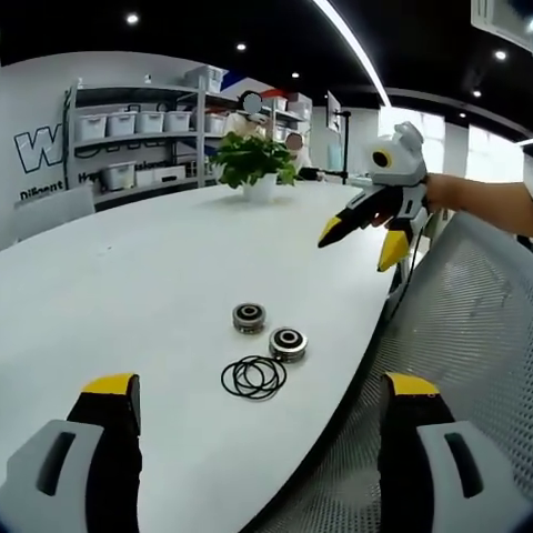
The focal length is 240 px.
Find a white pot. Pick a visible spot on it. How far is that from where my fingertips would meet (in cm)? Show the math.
Where the fingertips would meet: pixel (277, 380), depth: about 11.6 cm
White pot: pixel (258, 193), depth: about 93.5 cm
Forward = object depth - fingertip depth = 93.5 - 11.6 = 81.9 cm
Right of the fingertips: about -5.4 cm
Down from the fingertips: about -37.8 cm
Distance = sqrt(forward^2 + right^2 + down^2) = sqrt(81.9^2 + (-5.4)^2 + (-37.8)^2) = 90.4 cm
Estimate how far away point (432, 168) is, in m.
3.954
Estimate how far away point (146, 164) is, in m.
2.343
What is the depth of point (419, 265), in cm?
33.4
